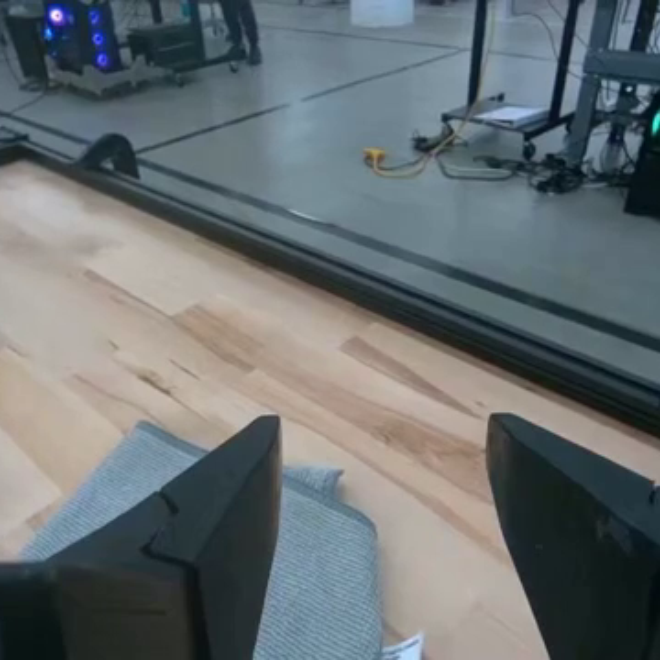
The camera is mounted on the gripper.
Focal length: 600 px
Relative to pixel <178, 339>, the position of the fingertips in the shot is lower.
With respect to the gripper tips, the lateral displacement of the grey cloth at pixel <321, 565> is 1.4 centimeters left.
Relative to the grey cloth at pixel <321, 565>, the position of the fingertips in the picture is higher.
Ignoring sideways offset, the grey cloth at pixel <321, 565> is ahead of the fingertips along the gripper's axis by 9.9 centimeters.
